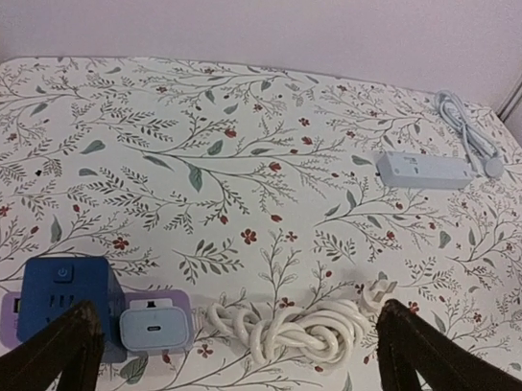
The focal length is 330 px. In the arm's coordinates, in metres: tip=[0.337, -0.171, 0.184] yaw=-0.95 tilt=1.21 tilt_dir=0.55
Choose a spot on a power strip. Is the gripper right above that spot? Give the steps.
Power strip: pixel (401, 170)
Where the gripper would land: (194, 375)
Error right in the picture ≈ 0.249 m
Error up in the picture ≈ 0.239 m
Picture right, in the arm's axes = (cos(yaw), sin(yaw)) = (cos(-0.95), sin(-0.95)) = (0.582, -0.813)
Picture up, in the arm's axes = (-sin(yaw), cos(yaw)) = (0.813, 0.582)
Move = error right · picture right + error up · picture up = 0.249 · (0.582, -0.813) + 0.239 · (0.813, 0.582) = (0.339, -0.063) m
Target = tip + move = (0.337, -0.171) + (0.339, -0.063) = (0.676, -0.234) m
Length of the move = √(0.339² + (-0.063)²) = 0.345 m
Lined up (within 0.02 m)? 0.345 ≥ 0.02, so no
